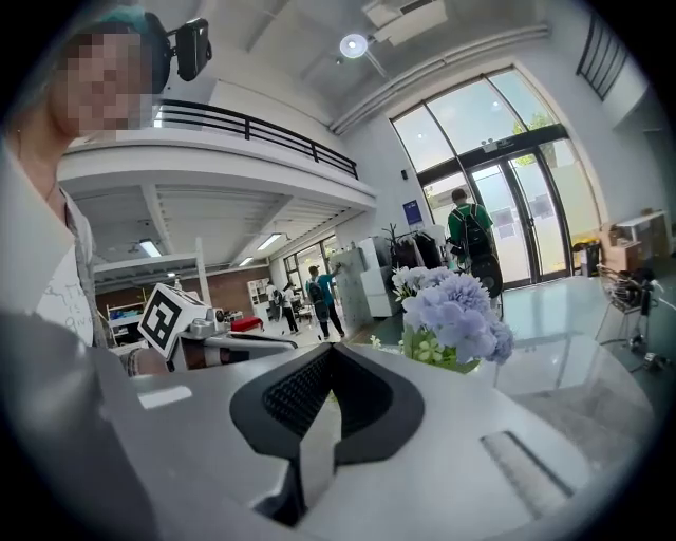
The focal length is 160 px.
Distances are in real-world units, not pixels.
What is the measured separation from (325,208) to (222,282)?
14.854 feet

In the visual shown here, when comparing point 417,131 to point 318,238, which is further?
point 318,238

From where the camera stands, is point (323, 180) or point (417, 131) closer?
point (323, 180)

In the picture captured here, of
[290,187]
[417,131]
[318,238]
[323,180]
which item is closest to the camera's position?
[290,187]

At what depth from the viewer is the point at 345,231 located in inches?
163.75

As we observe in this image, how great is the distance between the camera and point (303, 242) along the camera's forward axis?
512.8cm

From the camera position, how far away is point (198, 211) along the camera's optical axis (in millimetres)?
2060

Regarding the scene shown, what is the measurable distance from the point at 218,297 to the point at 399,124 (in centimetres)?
762.8

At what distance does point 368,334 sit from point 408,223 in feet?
7.667

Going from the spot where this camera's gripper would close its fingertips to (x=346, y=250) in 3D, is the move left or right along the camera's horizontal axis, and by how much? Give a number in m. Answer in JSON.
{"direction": "right", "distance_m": 0.280}

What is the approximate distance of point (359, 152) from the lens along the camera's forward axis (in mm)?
3532

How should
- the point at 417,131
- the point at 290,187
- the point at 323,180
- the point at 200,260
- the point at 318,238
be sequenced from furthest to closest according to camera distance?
the point at 318,238 → the point at 417,131 → the point at 323,180 → the point at 290,187 → the point at 200,260

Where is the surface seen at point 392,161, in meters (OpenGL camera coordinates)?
(1.272, 2.318, -3.065)

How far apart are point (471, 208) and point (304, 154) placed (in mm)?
2800

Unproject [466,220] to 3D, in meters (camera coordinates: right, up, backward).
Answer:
(1.389, 0.479, -1.378)

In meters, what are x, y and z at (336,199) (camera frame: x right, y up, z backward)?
(0.023, 1.148, -2.643)

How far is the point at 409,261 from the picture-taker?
244.2cm

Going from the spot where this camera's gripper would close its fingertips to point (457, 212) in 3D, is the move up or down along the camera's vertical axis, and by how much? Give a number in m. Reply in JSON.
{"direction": "up", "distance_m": 0.653}

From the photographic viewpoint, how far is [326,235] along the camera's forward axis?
482.0 cm

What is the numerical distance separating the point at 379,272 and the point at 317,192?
1.853 meters

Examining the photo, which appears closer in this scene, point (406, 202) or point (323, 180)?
point (323, 180)

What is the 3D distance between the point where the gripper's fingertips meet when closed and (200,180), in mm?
1988

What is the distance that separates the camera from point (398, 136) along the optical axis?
291.3cm

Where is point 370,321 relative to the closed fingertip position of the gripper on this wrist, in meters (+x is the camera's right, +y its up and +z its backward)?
(0.792, -1.207, -3.308)

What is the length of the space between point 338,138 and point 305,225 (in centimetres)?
257.9

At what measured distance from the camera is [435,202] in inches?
114.14

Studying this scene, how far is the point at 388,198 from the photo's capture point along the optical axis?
3.277m
